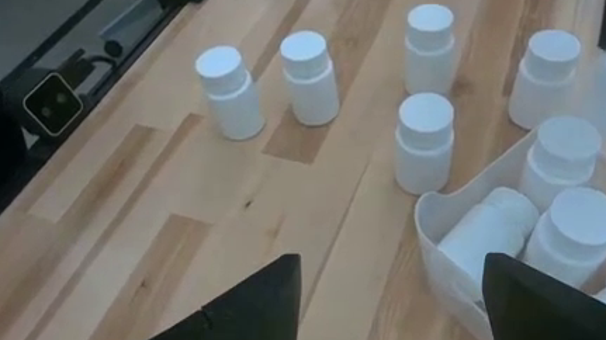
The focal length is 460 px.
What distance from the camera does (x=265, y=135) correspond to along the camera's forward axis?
40.2 cm

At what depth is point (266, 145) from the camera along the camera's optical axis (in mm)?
395

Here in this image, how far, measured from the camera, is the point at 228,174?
38.1 cm

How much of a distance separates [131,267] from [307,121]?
0.586ft

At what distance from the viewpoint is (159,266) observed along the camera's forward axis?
34.0 cm

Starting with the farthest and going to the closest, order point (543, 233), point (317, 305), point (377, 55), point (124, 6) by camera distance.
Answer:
point (124, 6)
point (377, 55)
point (317, 305)
point (543, 233)

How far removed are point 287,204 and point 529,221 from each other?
17.3cm

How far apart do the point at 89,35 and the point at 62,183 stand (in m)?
1.981

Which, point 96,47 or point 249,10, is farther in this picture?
point 96,47

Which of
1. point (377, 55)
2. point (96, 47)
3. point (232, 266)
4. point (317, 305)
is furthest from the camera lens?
point (96, 47)

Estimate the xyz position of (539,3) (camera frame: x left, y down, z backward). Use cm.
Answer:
(-24.2, -17.1, -45.0)

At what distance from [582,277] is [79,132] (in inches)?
16.76

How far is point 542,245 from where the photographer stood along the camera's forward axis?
0.238 m

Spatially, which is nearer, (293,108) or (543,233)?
(543,233)

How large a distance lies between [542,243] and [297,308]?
0.194m

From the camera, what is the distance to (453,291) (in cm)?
24.6

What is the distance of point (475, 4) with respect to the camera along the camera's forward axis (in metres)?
0.465

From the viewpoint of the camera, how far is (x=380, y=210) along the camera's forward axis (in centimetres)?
33.5

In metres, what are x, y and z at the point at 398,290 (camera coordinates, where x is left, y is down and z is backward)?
(-0.064, 0.080, -0.295)

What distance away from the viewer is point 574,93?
1.210ft

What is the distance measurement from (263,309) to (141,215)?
319 mm

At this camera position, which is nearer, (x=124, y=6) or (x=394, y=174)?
(x=394, y=174)

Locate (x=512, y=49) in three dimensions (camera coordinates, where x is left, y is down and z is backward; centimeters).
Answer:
(-19.7, -11.3, -41.6)
